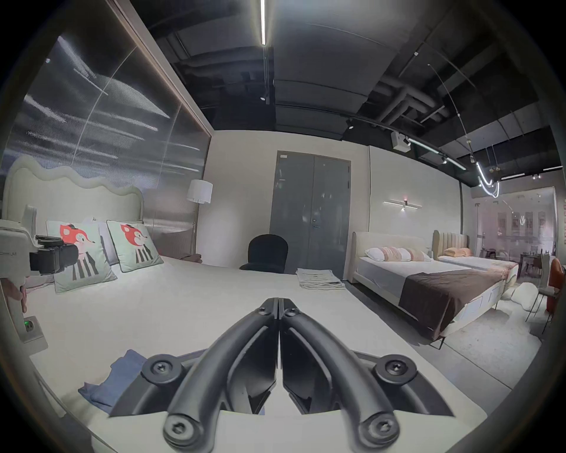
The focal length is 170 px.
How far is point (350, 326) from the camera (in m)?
0.570
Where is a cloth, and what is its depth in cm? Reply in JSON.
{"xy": [311, 279], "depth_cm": 112.1}
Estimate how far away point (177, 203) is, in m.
2.143
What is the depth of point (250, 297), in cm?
81.0
